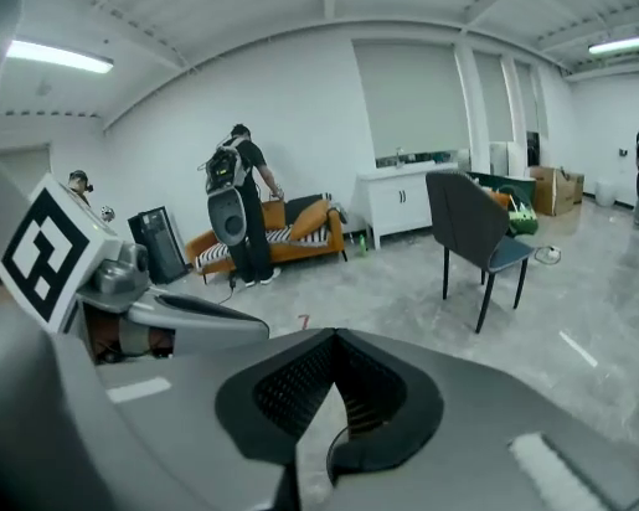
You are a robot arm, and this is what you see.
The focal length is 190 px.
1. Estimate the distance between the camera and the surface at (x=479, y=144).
1.77 m.
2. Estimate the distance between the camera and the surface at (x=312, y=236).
1.73 m.
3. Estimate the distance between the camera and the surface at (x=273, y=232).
1.92 m.
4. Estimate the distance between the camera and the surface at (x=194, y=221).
2.38 m.
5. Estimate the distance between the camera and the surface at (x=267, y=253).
1.75 m.
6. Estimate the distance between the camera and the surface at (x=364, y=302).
1.28 m.
